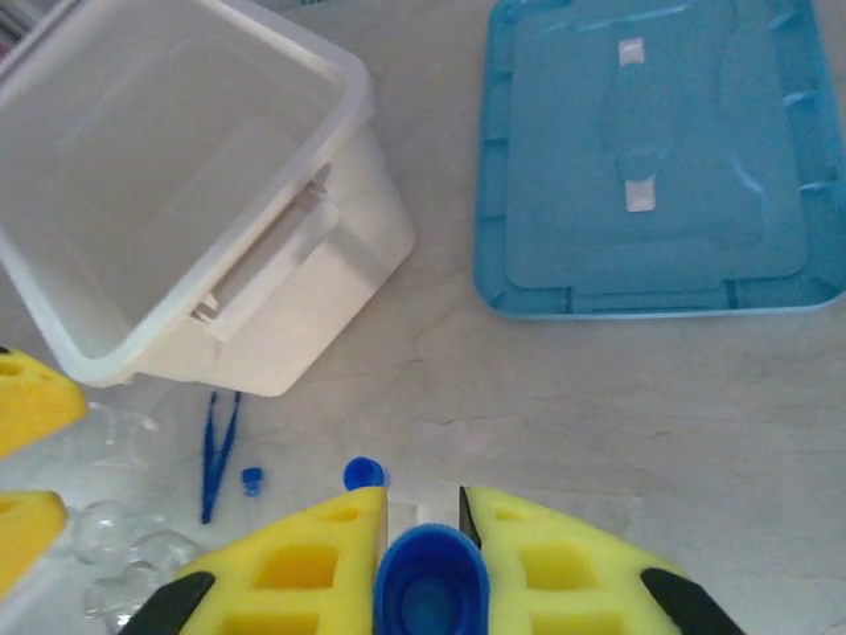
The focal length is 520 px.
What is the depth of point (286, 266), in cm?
27.3
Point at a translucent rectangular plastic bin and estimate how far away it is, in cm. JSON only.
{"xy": [204, 217], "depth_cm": 53.2}
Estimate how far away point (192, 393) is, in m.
0.462
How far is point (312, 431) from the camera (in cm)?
41.0
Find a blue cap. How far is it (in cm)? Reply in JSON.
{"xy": [362, 472], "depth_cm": 21.3}
